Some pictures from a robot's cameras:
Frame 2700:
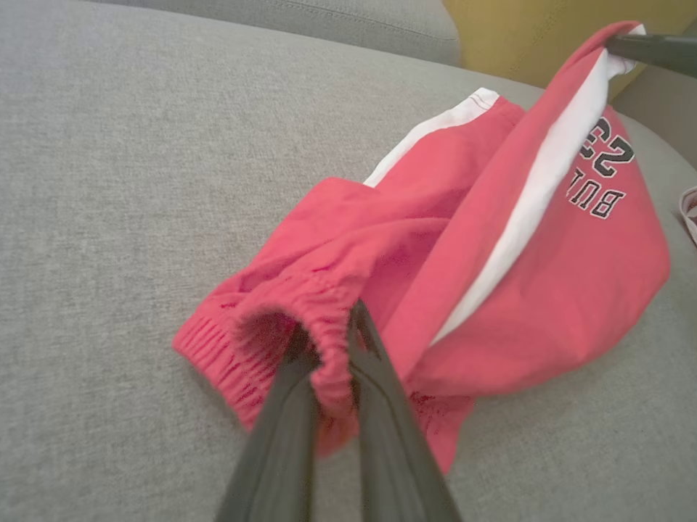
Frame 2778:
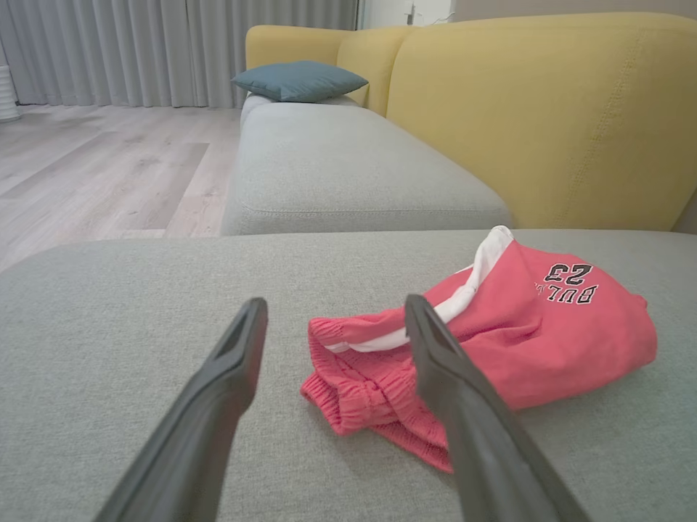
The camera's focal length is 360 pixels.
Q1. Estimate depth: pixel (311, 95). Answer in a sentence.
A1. The distance between the lens and pixel (311, 95) is 157.1 centimetres.

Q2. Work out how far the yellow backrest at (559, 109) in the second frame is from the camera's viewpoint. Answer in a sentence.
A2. Seen from the camera, the yellow backrest at (559, 109) in the second frame lies at a depth of 65.8 centimetres.

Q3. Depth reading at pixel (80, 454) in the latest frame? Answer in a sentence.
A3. The range from the camera to pixel (80, 454) in the latest frame is 18.7 centimetres.

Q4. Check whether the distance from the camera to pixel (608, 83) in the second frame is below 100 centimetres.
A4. yes

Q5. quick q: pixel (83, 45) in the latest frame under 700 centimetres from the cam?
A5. yes

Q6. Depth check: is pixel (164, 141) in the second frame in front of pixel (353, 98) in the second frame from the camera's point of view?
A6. no

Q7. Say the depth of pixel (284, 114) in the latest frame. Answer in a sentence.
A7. The range from the camera to pixel (284, 114) in the latest frame is 118.8 centimetres.

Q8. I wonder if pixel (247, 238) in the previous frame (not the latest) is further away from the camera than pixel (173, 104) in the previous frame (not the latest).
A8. no

